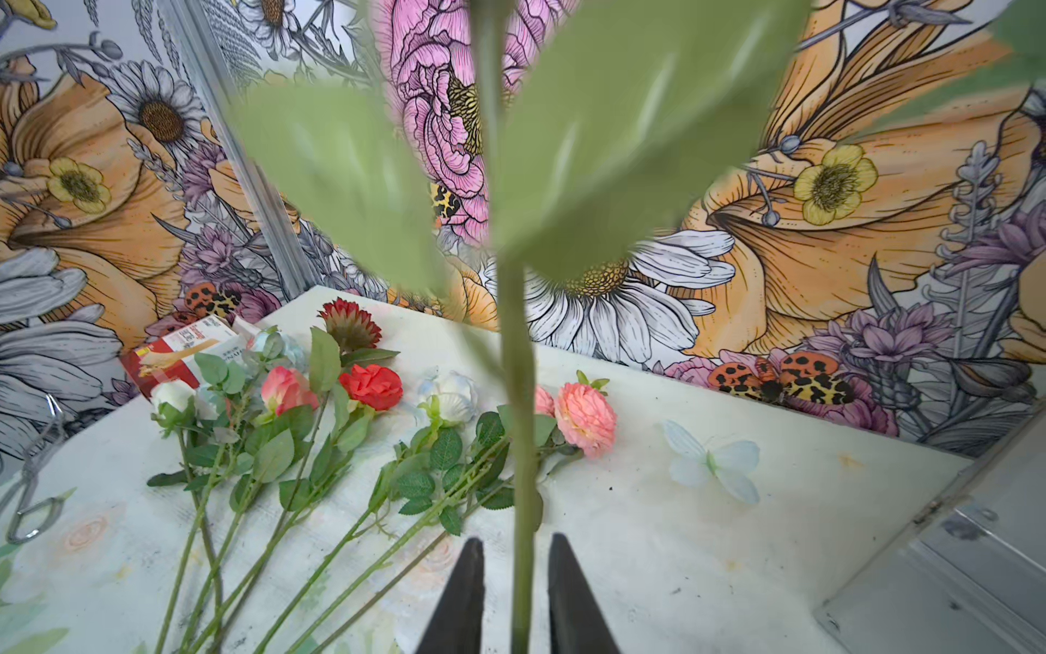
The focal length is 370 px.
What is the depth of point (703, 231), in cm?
42.1
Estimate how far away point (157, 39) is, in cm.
52.5
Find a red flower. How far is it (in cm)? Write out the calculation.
Location: (371, 385)
Opposite edges: (348, 373), (400, 398)
Apparent size = √((400 − 348)² + (398 − 373)²) = 58 px
True size ≈ 7.3 cm
Depth = focal length × true size / apparent size = 370 × 7.3 / 58 = 46.6 cm
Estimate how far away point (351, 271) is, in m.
0.730
